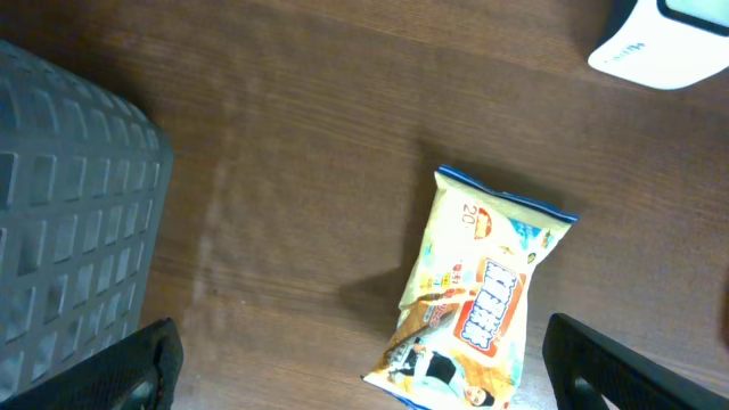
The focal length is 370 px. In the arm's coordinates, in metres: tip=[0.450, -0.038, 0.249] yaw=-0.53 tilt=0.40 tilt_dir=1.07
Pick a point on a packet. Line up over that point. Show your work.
Packet: at (449, 366)
Where the gripper would land: (367, 225)
Offset right in the picture ≈ 0.072 m
Offset up in the picture ≈ -0.112 m
Picture right, in the arm's axes = (cos(yaw), sin(yaw)) = (cos(-0.53), sin(-0.53)) = (0.863, -0.506)
Picture up, in the arm's axes = (-sin(yaw), cos(yaw)) = (0.506, 0.863)
Move = offset right × picture right + offset up × picture up = 0.072 × (0.863, -0.506) + (-0.112) × (0.506, 0.863) = (0.005, -0.133) m
Target = tip + move = (0.450, -0.038) + (0.005, -0.133) = (0.455, -0.171) m
Length of the move = √(0.005² + (-0.133)²) = 0.133 m
Already lined up (within 0.02 m)? 0.133 ≥ 0.02, so no
